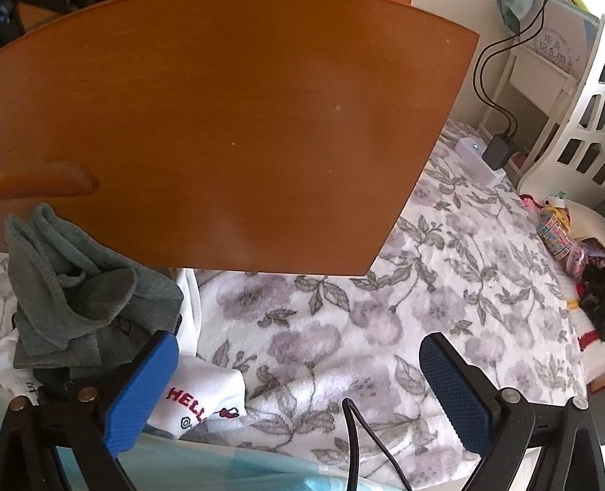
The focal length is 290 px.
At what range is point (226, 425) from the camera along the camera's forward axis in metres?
0.20

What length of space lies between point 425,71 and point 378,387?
26.0 cm

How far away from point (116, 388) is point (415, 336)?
0.29 meters

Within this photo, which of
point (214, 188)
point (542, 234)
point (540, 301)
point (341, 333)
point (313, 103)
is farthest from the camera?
point (542, 234)

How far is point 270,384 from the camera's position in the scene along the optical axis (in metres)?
0.24

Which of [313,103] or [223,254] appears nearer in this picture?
[313,103]

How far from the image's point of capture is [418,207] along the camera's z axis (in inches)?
15.80

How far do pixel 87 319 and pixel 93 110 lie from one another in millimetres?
96

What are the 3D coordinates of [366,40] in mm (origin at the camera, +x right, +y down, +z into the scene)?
(19, -61, 68)

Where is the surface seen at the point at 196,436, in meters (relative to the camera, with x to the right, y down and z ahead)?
(-0.089, 0.163, 0.195)

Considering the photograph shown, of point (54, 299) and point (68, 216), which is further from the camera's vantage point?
point (68, 216)

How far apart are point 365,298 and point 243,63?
271 mm

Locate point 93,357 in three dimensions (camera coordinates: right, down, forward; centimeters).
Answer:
(-12.5, 6.7, 13.1)

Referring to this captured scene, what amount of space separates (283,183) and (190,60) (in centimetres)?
6.0

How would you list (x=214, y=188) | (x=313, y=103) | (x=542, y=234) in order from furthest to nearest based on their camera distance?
(x=542, y=234)
(x=214, y=188)
(x=313, y=103)

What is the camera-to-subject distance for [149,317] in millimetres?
171

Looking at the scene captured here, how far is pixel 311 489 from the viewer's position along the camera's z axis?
12.4 centimetres

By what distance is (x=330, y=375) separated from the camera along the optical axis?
0.24m

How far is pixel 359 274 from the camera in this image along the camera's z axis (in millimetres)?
174

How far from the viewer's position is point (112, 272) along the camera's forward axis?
0.488 feet

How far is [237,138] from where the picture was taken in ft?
0.32

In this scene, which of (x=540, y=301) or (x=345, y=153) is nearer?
(x=345, y=153)

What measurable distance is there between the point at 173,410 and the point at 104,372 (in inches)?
1.92
